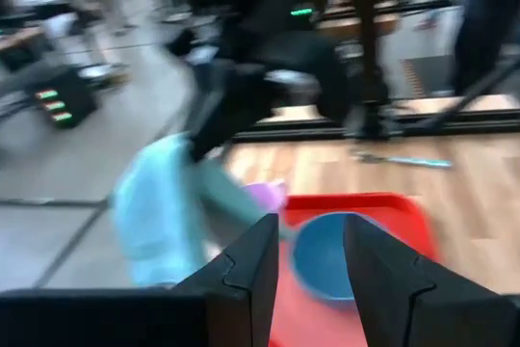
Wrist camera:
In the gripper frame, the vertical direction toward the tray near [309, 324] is down.
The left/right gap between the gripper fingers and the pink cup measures 4 cm to the left.
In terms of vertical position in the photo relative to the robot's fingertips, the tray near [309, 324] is further down.
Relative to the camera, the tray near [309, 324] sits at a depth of 44 cm.
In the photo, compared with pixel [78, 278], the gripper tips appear higher.
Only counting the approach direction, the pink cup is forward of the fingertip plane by 41 cm.
